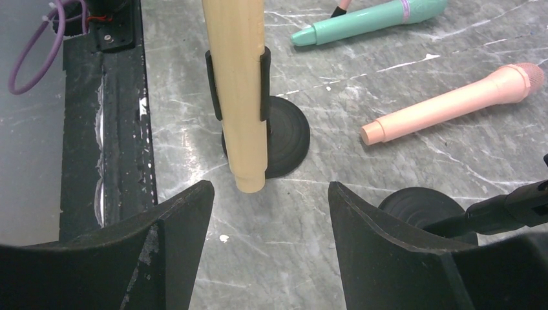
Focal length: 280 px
<question>Check whether the teal-green microphone at 402,15 sits less than 40 in away from the jaw tips.</question>
<answer>yes</answer>
<question>Would you say the salmon pink microphone at 516,80 is less than 9 in from the gripper's fingertips?</question>
<answer>no</answer>
